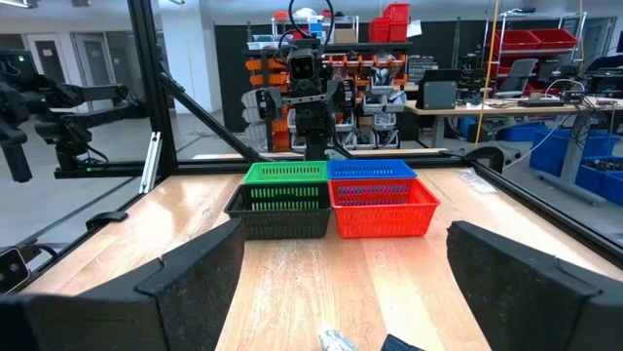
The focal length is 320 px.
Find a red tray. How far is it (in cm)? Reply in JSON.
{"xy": [384, 208], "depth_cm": 43.0}
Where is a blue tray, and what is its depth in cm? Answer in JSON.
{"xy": [351, 169], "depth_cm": 60.6}
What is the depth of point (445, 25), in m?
3.963
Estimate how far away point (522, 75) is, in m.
3.253
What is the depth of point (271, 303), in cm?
33.9
